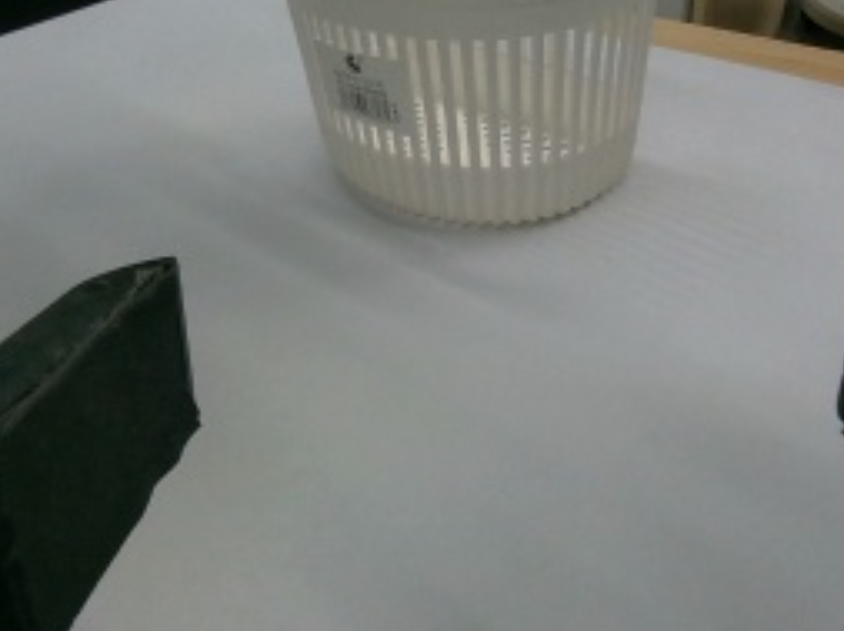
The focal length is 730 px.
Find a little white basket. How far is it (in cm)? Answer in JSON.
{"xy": [472, 1], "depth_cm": 23.6}
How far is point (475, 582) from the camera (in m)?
0.18
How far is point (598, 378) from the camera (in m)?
0.23
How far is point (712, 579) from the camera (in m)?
0.18
